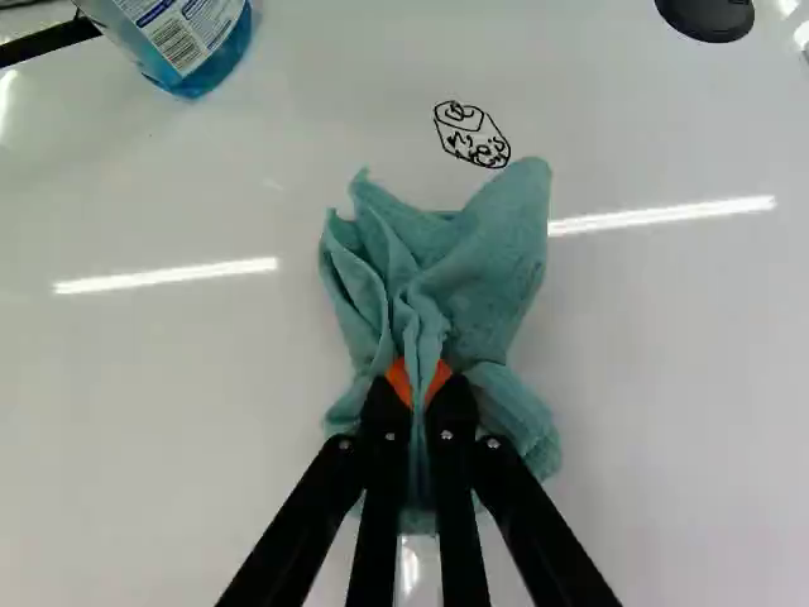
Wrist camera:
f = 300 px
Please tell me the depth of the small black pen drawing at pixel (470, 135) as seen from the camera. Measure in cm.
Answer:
24.3 cm or so.
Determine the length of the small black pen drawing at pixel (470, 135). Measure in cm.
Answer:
Somewhere around 6.7 cm.
